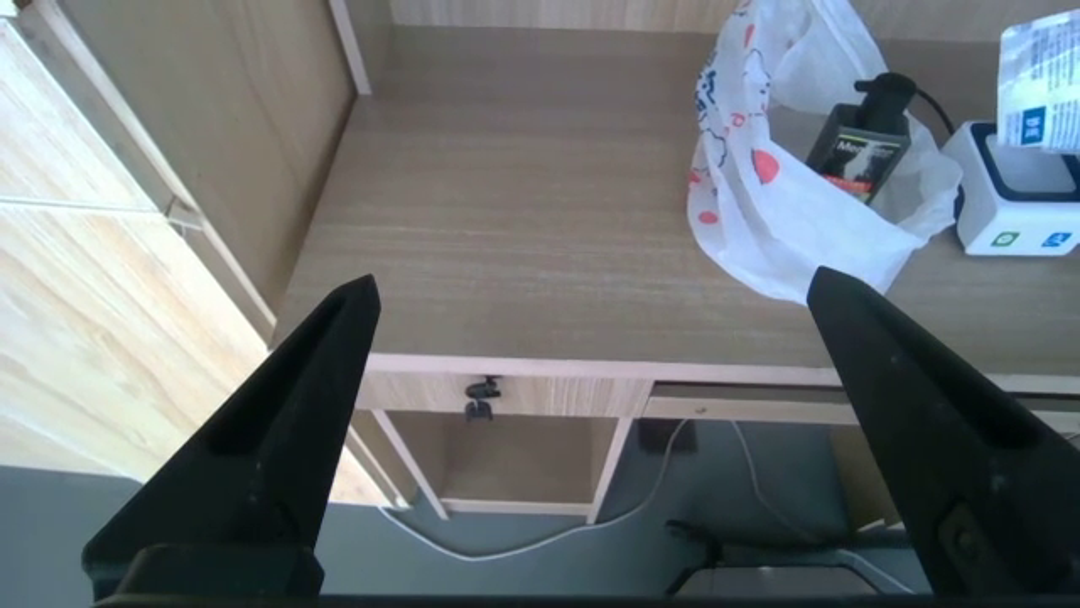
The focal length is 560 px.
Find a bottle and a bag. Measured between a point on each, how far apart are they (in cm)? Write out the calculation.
Bottle: at (864, 130), depth ~ 43.9 cm
Bag: at (777, 186), depth ~ 41.5 cm
Difference across the image ~ 9.5 cm
Depth difference = 43.9 - 41.5 = 2.4 cm
Distance = sqrt(difference across the image**2 + depth difference**2) = sqrt(9.5**2 + 2.4**2) = 9.8 cm
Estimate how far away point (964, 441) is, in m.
0.081
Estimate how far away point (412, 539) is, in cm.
101.7
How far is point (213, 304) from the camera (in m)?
0.448
